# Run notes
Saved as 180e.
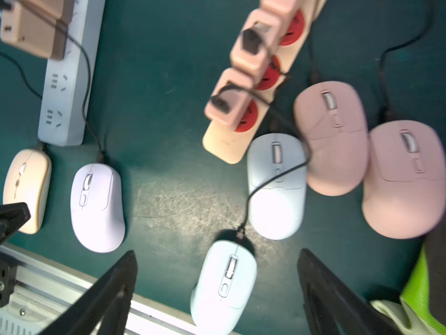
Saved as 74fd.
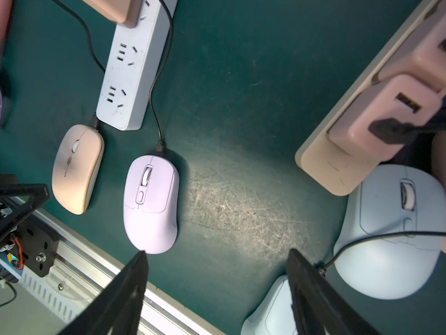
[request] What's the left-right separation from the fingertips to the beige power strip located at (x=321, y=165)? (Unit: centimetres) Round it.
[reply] right 8 centimetres
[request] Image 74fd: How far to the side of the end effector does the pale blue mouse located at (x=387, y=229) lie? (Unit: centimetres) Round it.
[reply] right 13 centimetres
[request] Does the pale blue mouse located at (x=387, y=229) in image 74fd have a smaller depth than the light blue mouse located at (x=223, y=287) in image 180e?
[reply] yes
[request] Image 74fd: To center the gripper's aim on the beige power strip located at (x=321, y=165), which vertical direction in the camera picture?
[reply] up
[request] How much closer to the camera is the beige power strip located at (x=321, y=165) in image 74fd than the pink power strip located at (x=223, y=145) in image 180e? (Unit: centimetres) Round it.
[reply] 5 centimetres
